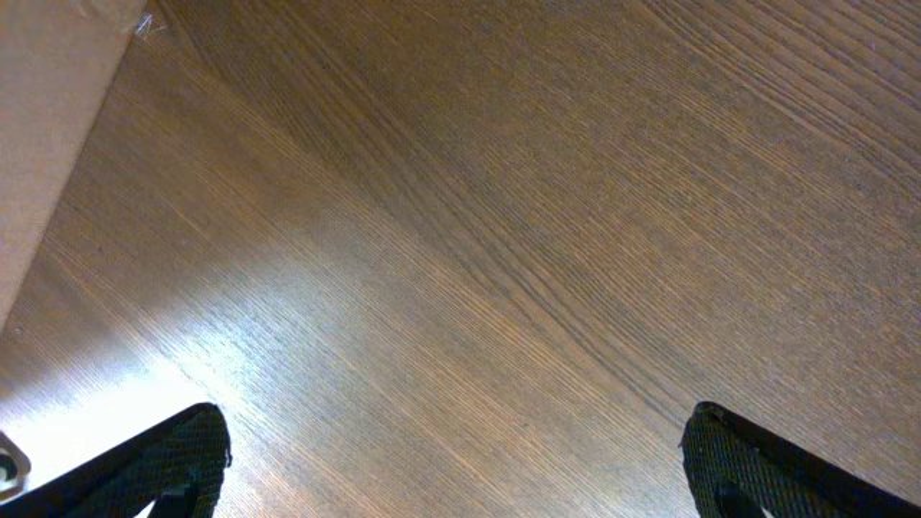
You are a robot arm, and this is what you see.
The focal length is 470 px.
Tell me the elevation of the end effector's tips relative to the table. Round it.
7 in

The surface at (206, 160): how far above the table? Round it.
0 in

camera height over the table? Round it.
11 in

